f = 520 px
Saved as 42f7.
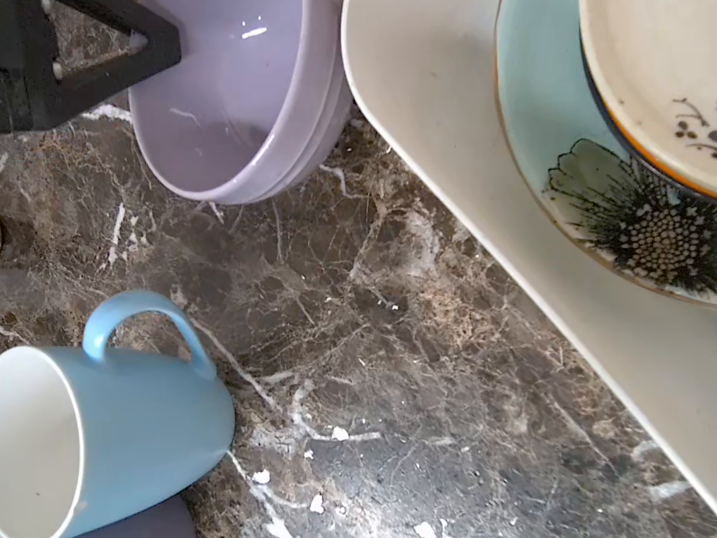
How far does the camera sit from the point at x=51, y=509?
242 mm

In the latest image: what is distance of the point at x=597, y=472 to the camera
209 mm

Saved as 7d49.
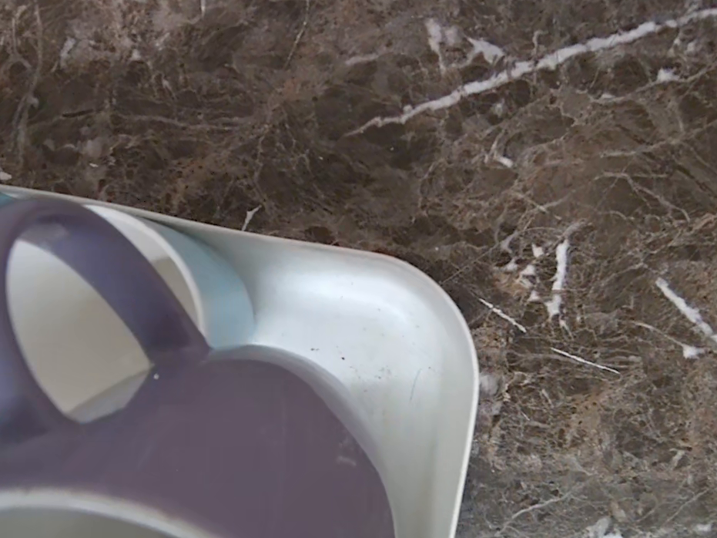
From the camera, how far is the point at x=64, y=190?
299 mm

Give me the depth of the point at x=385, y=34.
294 mm

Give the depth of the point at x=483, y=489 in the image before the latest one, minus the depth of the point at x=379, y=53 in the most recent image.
-63 mm

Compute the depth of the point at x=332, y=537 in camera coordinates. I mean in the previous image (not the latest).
264 mm

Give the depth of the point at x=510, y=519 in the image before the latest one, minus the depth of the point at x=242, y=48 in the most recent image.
-75 mm

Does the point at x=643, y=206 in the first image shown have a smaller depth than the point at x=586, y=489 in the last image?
Yes

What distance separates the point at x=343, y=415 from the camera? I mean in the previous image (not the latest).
270 mm

